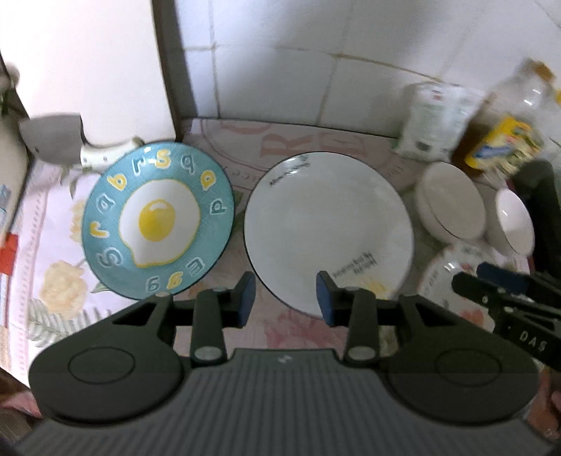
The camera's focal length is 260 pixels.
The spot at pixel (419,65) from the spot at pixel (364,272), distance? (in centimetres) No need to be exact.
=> approximately 27 cm
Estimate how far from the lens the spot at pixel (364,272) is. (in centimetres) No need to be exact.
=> approximately 29 cm
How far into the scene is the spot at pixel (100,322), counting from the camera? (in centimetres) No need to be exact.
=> approximately 6 cm
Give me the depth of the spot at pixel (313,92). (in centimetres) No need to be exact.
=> approximately 32 cm
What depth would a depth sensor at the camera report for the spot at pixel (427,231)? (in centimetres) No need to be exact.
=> approximately 32 cm
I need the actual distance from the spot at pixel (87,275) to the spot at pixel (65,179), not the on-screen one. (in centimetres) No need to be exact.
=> approximately 16 cm
